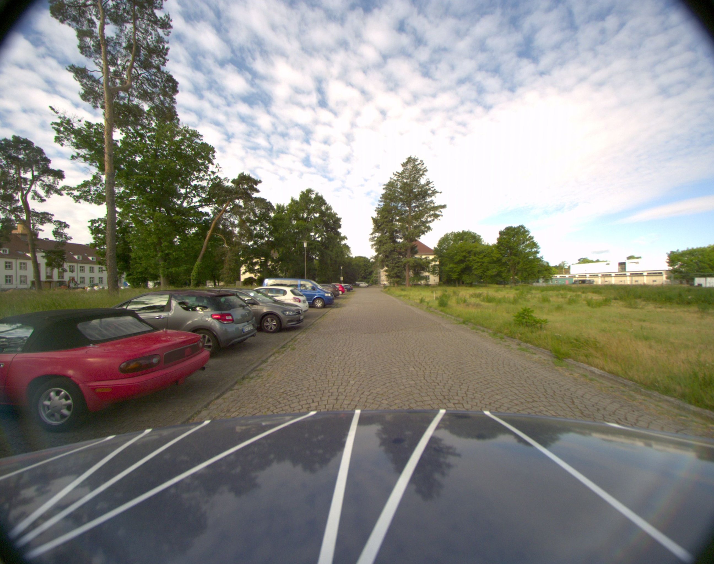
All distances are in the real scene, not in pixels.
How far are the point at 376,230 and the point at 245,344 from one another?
2151 inches

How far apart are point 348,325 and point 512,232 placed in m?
48.3

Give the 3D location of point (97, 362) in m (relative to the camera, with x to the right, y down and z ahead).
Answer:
(-3.03, 0.91, 2.91)

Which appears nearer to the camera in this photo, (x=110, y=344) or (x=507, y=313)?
(x=110, y=344)

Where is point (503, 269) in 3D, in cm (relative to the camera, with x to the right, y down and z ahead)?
(2579, -279, 4471)

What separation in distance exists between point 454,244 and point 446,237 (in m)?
6.11

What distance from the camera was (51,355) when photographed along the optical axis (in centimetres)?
283

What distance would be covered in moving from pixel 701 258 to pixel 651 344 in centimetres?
12541

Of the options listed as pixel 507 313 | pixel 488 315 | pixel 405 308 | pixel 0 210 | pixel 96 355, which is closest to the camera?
pixel 96 355

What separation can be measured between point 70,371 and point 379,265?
59050mm

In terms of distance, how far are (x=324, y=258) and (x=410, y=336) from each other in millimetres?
60422

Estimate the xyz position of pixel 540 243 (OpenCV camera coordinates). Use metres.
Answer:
(31.16, -7.04, 43.00)

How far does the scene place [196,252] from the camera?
43.5 meters

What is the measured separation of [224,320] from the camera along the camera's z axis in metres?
5.42

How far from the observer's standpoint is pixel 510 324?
834 centimetres

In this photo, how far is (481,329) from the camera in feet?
28.7

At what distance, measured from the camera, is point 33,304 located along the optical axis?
9536 millimetres

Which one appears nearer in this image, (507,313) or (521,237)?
(507,313)

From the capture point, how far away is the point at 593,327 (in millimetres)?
8864

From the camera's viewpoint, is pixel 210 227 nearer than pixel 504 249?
Yes

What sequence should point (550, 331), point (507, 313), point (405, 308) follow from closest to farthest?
point (550, 331), point (507, 313), point (405, 308)

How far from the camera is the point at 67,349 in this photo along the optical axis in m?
2.93

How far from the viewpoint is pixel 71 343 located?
3.07 meters
